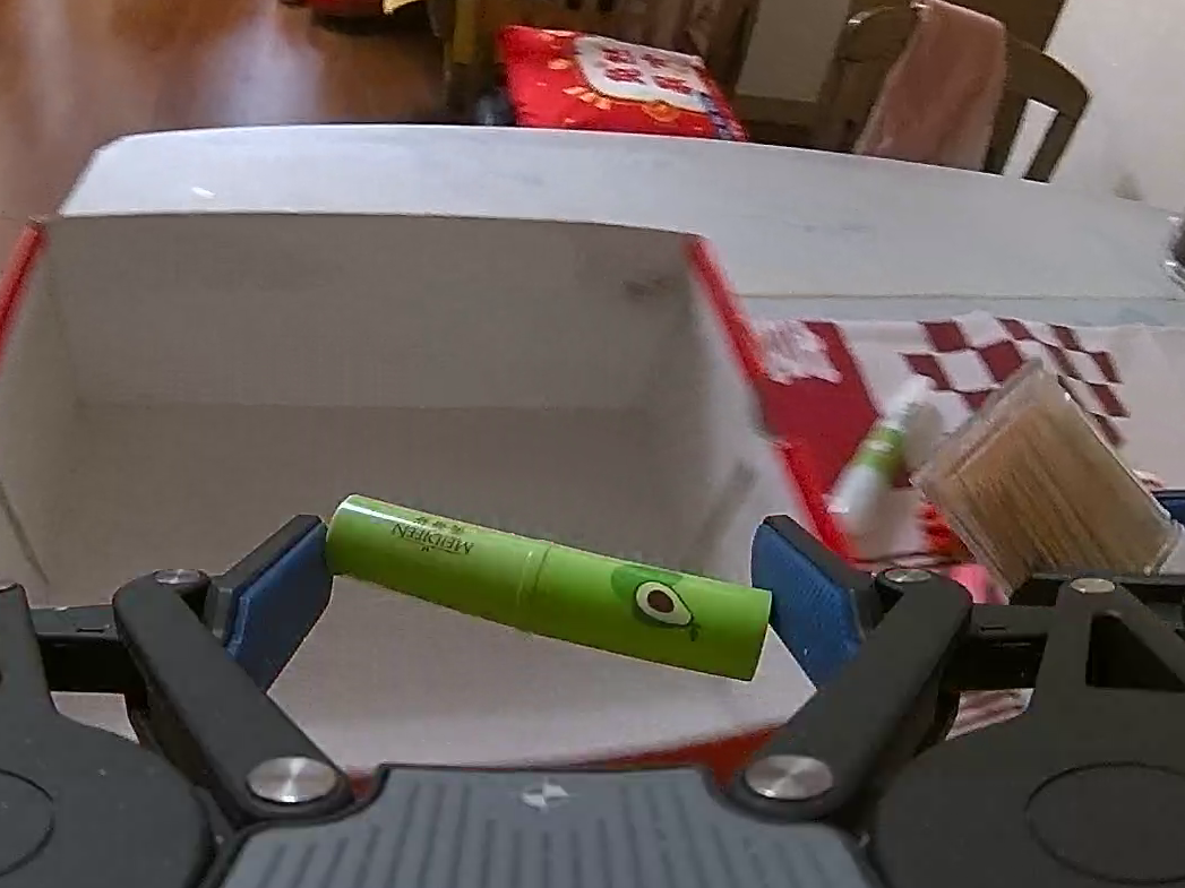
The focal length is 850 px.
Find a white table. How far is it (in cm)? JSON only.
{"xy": [371, 174], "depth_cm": 53.8}
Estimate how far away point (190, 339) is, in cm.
34.6
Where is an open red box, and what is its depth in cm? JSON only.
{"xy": [371, 355], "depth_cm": 36.9}
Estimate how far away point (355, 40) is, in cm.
236.1
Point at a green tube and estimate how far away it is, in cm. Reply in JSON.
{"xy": [552, 584], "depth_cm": 13.3}
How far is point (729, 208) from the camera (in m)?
0.58
